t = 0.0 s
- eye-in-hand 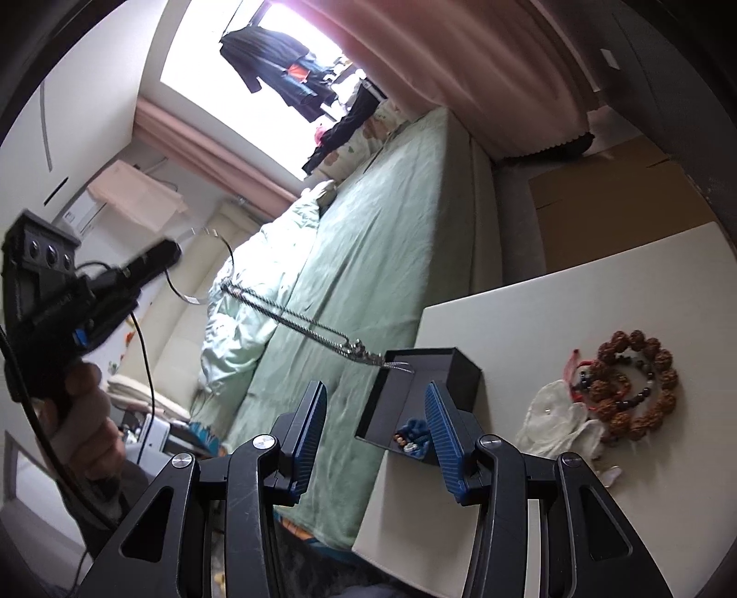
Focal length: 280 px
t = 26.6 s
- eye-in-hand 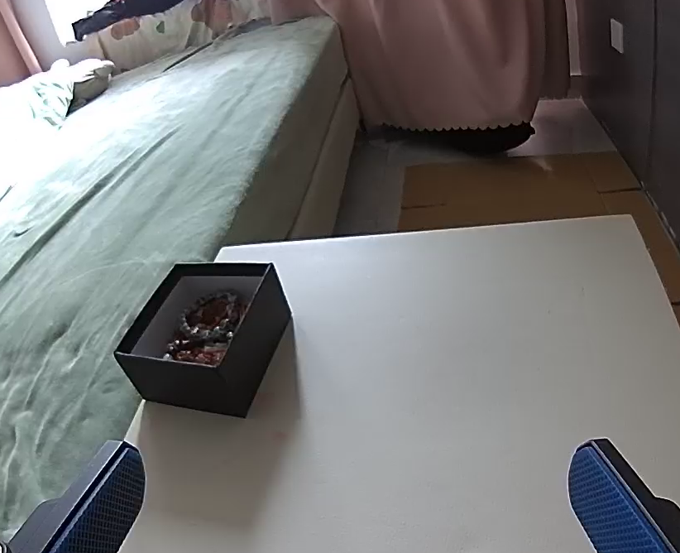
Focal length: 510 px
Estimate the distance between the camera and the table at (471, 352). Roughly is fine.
Around 0.37 m.
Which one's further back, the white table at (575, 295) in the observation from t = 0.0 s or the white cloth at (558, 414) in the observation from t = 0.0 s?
The white table lies farther out.
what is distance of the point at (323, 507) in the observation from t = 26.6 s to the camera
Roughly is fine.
About 0.30 m from the camera.
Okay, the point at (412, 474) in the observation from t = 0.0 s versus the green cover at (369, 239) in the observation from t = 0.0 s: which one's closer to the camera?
The point at (412, 474) in the observation from t = 0.0 s.
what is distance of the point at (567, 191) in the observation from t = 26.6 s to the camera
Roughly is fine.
Around 1.24 m.
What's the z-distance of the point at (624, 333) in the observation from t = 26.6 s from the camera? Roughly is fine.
I'd estimate 0.34 m.
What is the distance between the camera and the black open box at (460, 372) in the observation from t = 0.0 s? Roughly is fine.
Close to 0.26 m.
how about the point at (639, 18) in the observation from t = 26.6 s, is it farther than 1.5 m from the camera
No
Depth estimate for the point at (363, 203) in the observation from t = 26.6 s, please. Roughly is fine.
About 1.42 m from the camera.
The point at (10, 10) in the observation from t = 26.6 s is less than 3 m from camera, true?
Yes
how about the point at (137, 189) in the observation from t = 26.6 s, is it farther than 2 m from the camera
No
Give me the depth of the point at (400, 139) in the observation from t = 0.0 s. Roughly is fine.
It's about 1.26 m away.
